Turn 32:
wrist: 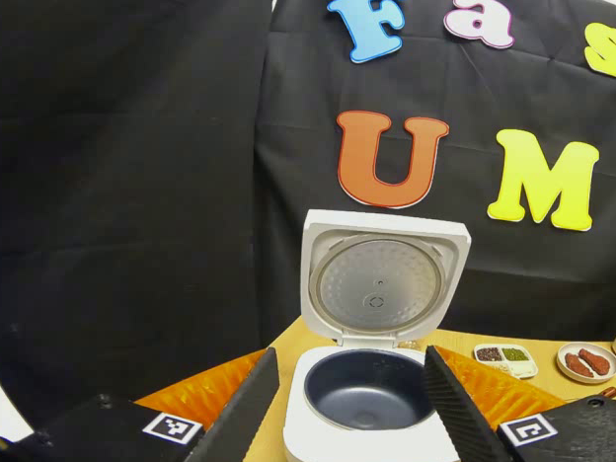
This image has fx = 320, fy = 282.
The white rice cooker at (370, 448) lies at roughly 0.23 metres from the camera.
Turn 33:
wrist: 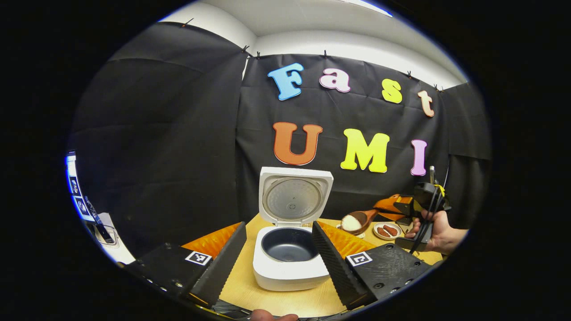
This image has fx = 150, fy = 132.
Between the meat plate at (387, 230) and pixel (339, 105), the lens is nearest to the meat plate at (387, 230).
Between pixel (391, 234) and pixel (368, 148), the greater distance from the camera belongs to pixel (368, 148).
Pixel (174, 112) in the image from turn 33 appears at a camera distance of 0.49 metres.
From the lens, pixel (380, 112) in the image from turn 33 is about 0.73 metres away.
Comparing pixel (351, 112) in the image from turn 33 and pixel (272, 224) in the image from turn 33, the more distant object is pixel (351, 112) in the image from turn 33.
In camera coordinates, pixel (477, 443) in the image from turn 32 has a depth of 0.07 metres.
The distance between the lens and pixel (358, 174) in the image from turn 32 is 0.86 metres.
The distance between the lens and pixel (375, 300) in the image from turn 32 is 0.45 metres.
